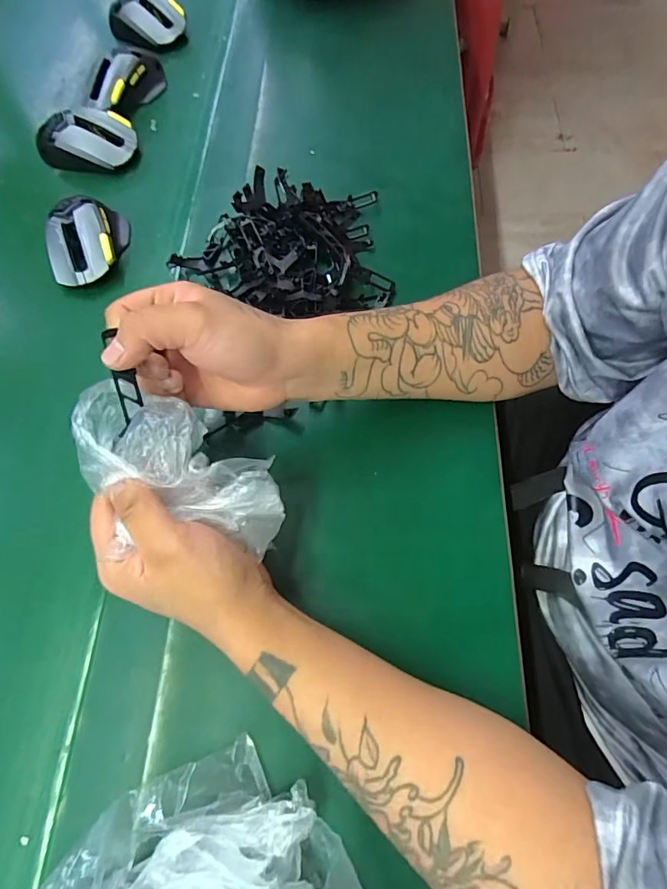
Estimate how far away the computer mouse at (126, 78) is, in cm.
56.4
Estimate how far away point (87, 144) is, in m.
0.505
